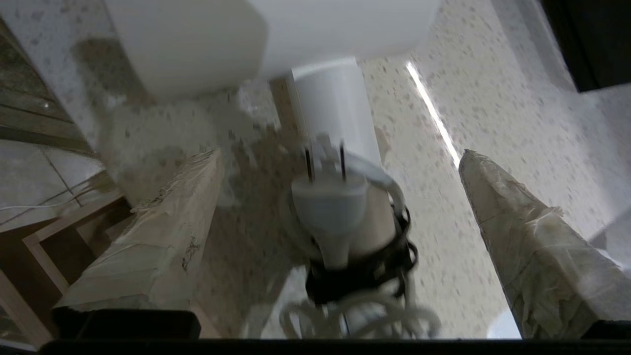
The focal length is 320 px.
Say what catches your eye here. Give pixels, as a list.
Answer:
- handle (335, 106)

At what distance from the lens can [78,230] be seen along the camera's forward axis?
628 millimetres
